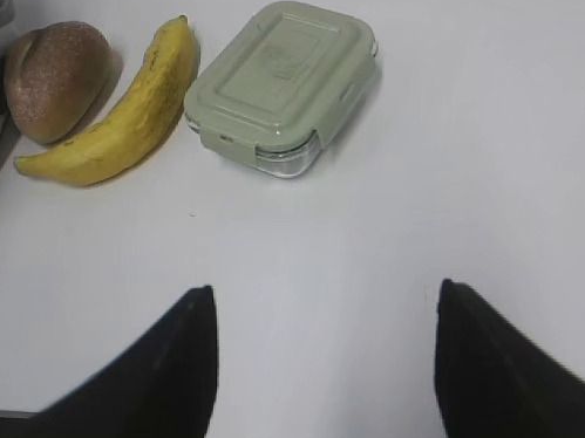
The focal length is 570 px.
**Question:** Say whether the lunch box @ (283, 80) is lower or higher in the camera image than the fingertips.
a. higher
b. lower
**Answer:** a

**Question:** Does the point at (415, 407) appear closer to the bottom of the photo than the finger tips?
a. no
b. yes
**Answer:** b

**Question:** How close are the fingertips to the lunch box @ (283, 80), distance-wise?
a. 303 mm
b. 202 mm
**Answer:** a

